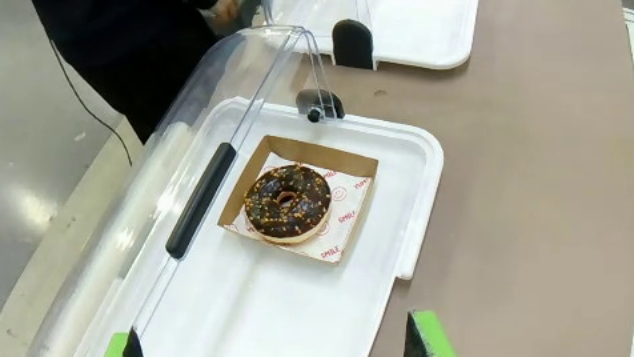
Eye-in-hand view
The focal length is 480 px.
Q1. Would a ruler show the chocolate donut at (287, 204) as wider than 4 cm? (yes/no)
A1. Yes

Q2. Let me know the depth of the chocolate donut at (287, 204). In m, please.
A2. The camera sees the chocolate donut at (287, 204) at a depth of 0.512 m.

